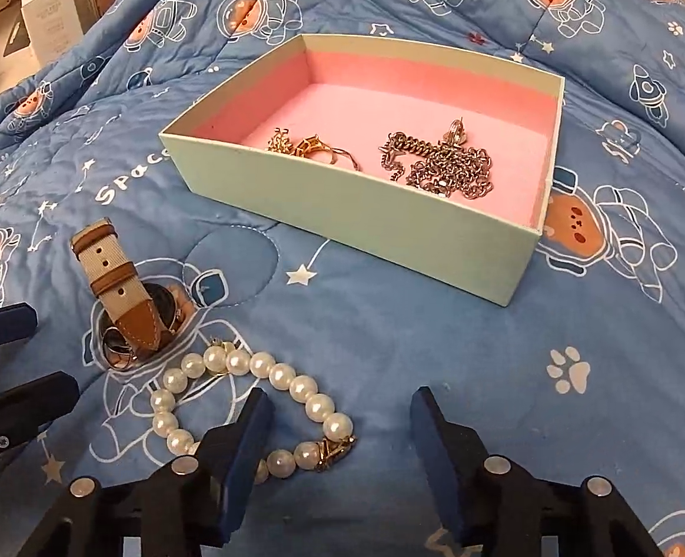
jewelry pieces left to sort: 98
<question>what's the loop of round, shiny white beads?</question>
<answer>it looks like a pearl bracelet.</answer>
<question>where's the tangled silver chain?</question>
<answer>in the box with the pink inside</answer>
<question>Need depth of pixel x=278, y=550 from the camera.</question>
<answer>86 mm</answer>
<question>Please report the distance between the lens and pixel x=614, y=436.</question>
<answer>99 mm</answer>
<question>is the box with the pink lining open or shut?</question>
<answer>it's open</answer>
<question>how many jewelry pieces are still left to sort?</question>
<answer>there are 98 jewelry pieces left to sort.</answer>
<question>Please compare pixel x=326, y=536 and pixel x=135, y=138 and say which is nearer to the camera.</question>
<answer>pixel x=326, y=536</answer>
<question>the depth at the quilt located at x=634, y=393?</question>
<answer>108 mm</answer>
